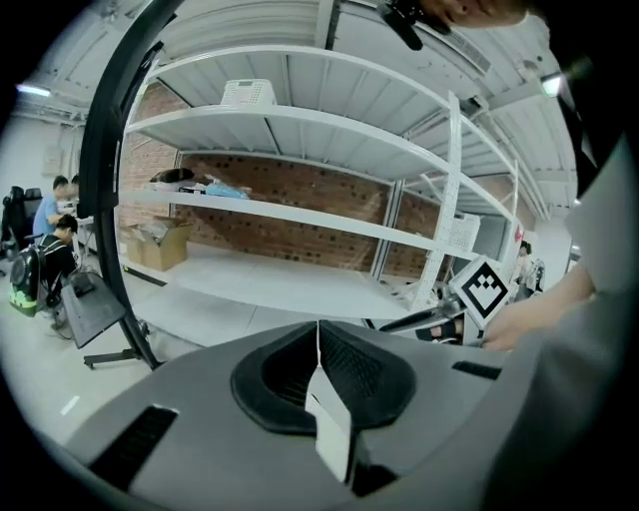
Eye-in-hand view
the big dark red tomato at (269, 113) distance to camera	no big dark red tomato in this image
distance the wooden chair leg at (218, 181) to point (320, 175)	no wooden chair leg visible
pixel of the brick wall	(300, 190)
